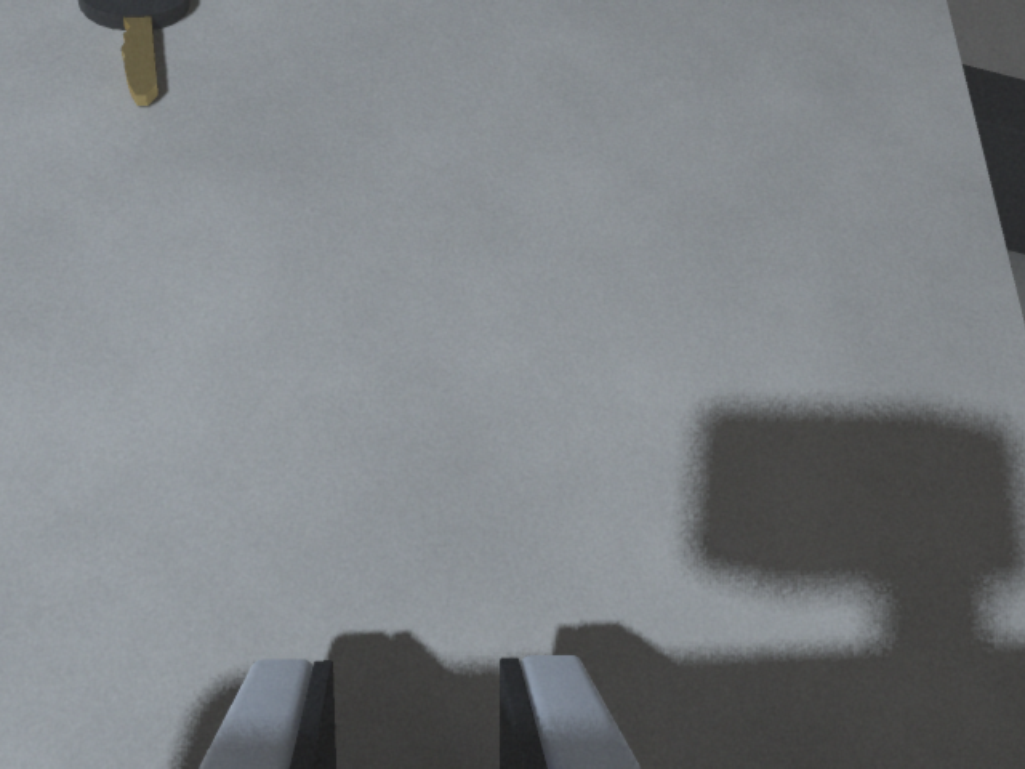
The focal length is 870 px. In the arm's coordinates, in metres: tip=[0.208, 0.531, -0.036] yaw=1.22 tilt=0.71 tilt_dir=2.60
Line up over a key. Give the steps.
Key: pixel (136, 36)
Spot straight below the gripper: (398, 743)
Gap right in the picture ≈ -0.052 m
Gap up in the picture ≈ 0.131 m
Picture right, in the arm's axes = (cos(yaw), sin(yaw)) = (cos(1.22), sin(1.22)) = (0.344, 0.939)
Picture up, in the arm's axes = (-sin(yaw), cos(yaw)) = (-0.939, 0.344)
Move = gap right × picture right + gap up × picture up = -0.052 × (0.344, 0.939) + 0.131 × (-0.939, 0.344) = (-0.141, -0.004) m
Target = tip + move = (0.208, 0.531) + (-0.141, -0.004) = (0.067, 0.527) m
Distance to move = √((-0.141)² + (-0.004)²) = 0.141 m
Already lined up (within 0.02 m)? 0.141 ≥ 0.02, so no
